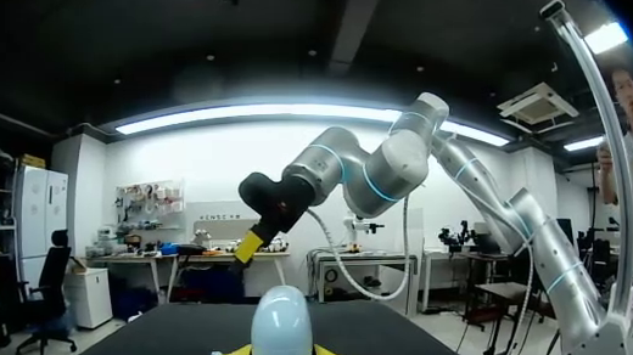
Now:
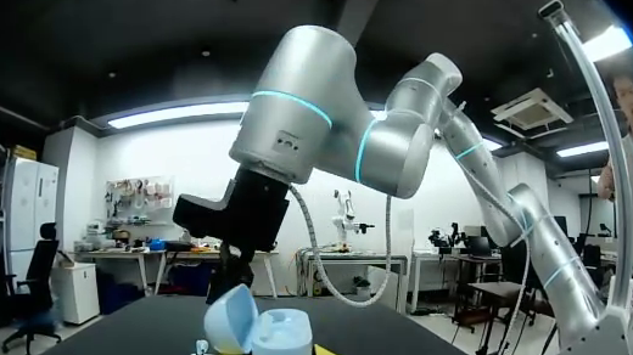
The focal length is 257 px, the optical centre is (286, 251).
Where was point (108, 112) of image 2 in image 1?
[116, 118]
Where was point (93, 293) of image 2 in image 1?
[105, 298]
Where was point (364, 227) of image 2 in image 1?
[374, 227]
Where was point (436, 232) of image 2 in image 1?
[446, 231]
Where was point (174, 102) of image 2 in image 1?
[181, 107]
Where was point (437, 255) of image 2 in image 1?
[447, 254]
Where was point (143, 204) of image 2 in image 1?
[153, 209]
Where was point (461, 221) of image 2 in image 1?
[471, 219]
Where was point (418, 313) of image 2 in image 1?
[428, 311]
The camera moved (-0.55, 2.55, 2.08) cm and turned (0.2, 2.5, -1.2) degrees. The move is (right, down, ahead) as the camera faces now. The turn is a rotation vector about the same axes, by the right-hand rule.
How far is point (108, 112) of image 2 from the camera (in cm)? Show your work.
Same point in image 1: (116, 118)
Lens distortion: too large to triangulate
Depth ≈ 255.5 cm
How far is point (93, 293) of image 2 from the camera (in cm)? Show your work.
Same point in image 1: (105, 298)
Lens distortion: too large to triangulate
Depth ≈ 225.1 cm
